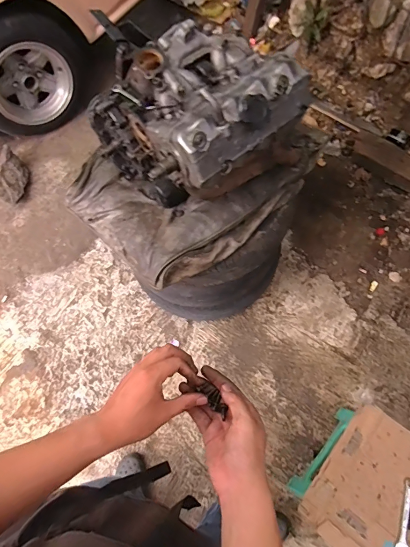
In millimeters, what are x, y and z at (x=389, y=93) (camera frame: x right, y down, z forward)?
(778, -760, 1533)

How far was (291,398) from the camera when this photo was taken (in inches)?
50.66

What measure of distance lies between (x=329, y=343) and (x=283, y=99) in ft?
2.989

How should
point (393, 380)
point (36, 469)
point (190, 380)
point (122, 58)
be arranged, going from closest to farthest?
1. point (36, 469)
2. point (190, 380)
3. point (122, 58)
4. point (393, 380)

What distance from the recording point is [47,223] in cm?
160.2

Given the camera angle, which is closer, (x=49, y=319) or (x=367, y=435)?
(x=367, y=435)

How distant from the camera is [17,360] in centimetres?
140.4

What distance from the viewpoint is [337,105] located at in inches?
61.71

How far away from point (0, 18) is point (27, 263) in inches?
35.54

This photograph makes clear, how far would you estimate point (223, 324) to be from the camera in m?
1.400

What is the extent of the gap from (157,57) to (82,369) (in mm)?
1093

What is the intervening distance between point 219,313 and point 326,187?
0.742 metres

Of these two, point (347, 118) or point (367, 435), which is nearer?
point (367, 435)

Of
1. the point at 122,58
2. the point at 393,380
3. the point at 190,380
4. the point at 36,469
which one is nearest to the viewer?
the point at 36,469

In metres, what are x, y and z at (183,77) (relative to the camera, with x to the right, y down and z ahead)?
(-0.043, -0.394, 0.732)

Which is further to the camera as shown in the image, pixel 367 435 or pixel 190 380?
pixel 367 435

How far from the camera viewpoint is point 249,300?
131.0cm

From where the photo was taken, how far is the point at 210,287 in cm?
106.0

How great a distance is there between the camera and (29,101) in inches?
63.79

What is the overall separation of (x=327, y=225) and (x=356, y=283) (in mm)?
253

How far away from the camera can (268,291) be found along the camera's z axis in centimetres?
142.5

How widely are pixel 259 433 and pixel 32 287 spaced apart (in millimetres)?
1303

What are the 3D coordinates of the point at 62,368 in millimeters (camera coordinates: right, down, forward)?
(-540, 360, 1380)
